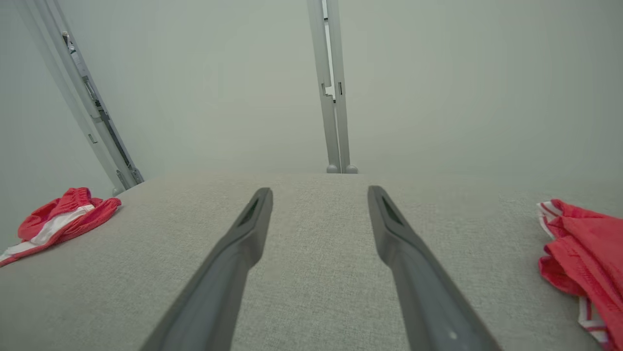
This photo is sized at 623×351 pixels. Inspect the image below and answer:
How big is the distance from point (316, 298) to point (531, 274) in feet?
0.70

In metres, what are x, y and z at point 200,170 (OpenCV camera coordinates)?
(-0.484, -0.015, 1.048)

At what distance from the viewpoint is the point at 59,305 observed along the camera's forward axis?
28.5 centimetres

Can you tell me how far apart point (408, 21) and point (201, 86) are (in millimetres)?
689

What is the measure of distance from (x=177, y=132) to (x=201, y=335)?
1094 millimetres

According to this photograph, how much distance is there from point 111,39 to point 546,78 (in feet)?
4.55

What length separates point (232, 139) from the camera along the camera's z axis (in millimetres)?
918

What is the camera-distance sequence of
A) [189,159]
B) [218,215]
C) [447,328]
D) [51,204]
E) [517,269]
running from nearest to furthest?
[447,328], [517,269], [218,215], [51,204], [189,159]

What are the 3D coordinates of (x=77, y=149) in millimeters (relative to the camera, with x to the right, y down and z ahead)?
(-820, -85, 812)

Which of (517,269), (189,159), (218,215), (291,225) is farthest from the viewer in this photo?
(189,159)

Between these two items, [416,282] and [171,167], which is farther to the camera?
[171,167]

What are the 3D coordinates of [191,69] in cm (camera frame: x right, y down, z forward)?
(-42.0, -36.5, 83.7)

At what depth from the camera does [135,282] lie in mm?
297

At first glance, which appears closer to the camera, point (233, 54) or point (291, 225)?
point (291, 225)

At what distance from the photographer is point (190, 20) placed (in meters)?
0.76

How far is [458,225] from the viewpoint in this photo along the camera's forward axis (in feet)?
0.98

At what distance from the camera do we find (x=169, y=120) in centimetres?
97.3

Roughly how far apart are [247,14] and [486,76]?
67.1 centimetres

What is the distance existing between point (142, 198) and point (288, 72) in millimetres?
520

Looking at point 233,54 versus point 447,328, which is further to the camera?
point 233,54

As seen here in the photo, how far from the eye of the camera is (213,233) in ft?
1.17

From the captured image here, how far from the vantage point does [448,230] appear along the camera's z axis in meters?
0.29

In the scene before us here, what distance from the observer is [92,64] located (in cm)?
96.5
